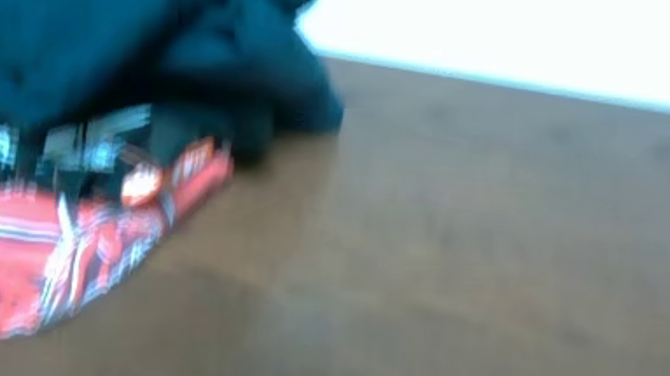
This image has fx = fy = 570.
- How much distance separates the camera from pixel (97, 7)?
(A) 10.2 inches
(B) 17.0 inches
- A
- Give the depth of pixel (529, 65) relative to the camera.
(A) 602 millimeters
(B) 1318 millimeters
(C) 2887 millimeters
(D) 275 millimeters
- A
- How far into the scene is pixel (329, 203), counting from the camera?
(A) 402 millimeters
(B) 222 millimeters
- A
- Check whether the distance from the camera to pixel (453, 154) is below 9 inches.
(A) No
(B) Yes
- A
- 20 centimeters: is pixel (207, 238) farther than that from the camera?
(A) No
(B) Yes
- B
